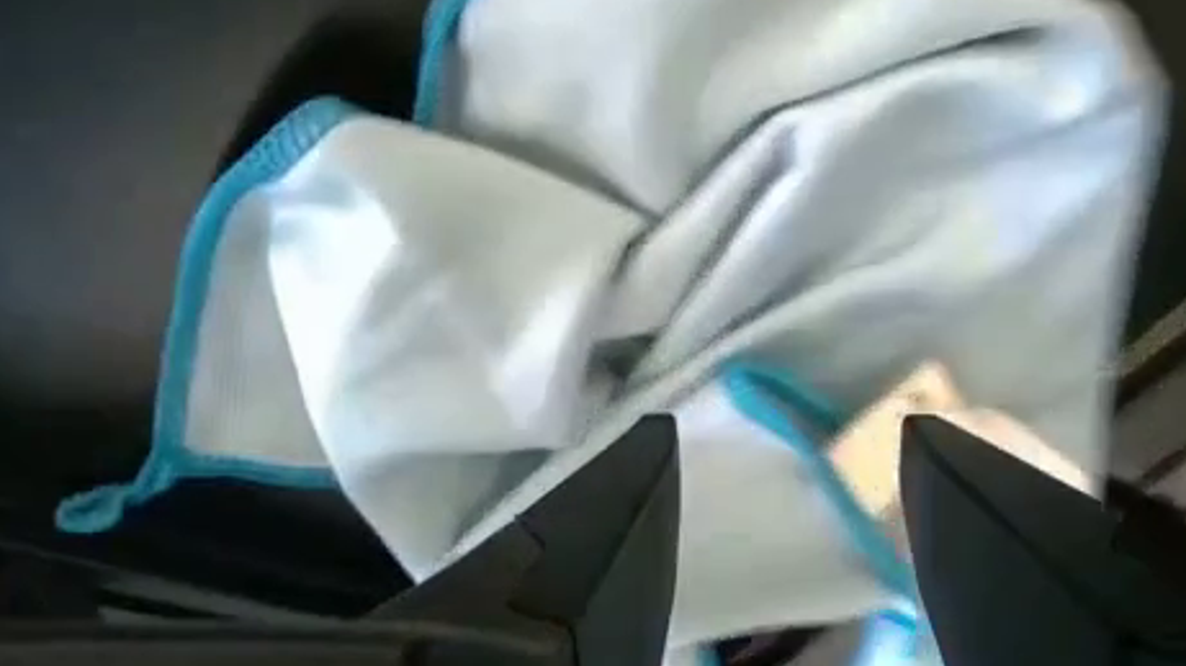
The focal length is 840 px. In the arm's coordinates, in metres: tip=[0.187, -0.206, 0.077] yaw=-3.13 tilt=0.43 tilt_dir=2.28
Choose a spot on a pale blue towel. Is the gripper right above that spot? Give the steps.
Pale blue towel: at (657, 273)
Where the gripper would land: (668, 185)
Error right in the image ≈ -0.004 m
Error up in the image ≈ -0.017 m
Image right, in the arm's axes = (cos(yaw), sin(yaw)) = (cos(-3.13), sin(-3.13)) = (-1.000, -0.012)
Image up, in the arm's axes = (-sin(yaw), cos(yaw)) = (0.012, -1.000)
Move = error right * image right + error up * image up = -0.004 * (-1.000, -0.012) + (-0.017) * (0.012, -1.000) = (0.004, 0.017) m
Goal = tip + move = (0.187, -0.206) + (0.004, 0.017) = (0.191, -0.189) m
Distance to move = sqrt(0.004^2 + 0.017^2) = 0.017 m
Lined up (within 0.02 m)? 0.017 < 0.02, so yes
